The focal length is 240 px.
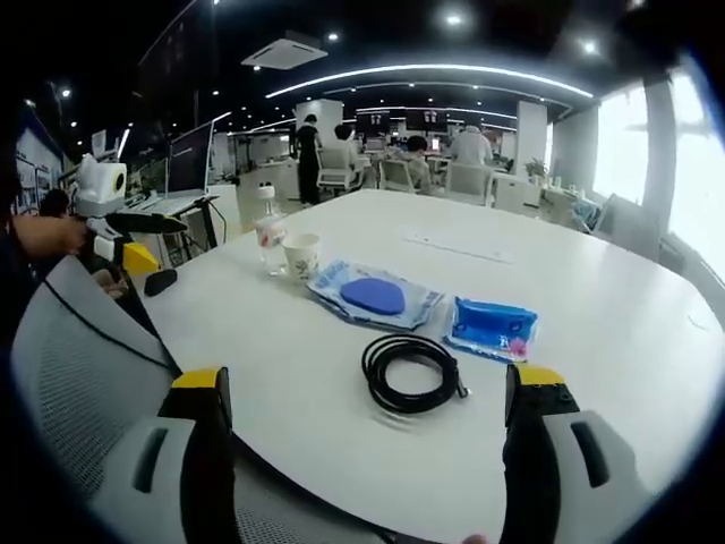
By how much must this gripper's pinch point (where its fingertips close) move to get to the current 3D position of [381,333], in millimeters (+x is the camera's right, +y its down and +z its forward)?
(10, 39, 203)

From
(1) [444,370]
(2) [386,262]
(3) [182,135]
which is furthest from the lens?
(3) [182,135]

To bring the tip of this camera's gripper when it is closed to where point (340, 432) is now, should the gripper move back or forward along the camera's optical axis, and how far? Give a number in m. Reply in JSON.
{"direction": "forward", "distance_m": 0.070}

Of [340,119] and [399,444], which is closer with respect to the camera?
[399,444]

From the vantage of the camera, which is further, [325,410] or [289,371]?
[289,371]

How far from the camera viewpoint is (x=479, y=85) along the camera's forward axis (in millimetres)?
3513

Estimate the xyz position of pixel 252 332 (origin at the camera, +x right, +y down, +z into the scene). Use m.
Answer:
(-0.172, 0.098, 0.322)

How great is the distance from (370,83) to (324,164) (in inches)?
132.22

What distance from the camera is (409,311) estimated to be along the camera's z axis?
359 millimetres

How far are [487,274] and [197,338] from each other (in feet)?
1.854

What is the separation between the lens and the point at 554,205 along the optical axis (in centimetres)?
239.1

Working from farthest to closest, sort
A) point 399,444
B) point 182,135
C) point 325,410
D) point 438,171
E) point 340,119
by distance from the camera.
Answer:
point 340,119
point 438,171
point 182,135
point 325,410
point 399,444

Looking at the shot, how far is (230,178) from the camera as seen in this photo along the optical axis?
16.183 feet

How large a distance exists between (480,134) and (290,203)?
3.415 metres

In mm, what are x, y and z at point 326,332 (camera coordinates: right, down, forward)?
(-57, 93, 330)

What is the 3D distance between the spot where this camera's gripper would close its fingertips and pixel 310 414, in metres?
0.151

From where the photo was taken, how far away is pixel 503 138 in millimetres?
4412

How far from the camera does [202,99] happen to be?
136.21 inches

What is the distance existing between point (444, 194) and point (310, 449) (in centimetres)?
240.8

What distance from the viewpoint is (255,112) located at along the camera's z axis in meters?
4.932

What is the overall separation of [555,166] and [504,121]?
161.7 cm

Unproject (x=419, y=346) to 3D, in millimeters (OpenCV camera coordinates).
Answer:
(67, 100, 286)

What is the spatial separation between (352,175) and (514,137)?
4099 mm

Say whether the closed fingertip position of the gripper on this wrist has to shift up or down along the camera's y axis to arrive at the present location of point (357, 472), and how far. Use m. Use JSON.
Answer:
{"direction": "down", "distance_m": 0.131}

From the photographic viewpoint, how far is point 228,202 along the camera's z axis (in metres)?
1.875

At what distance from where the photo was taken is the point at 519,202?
2.577 meters

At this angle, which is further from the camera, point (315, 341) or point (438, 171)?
point (438, 171)
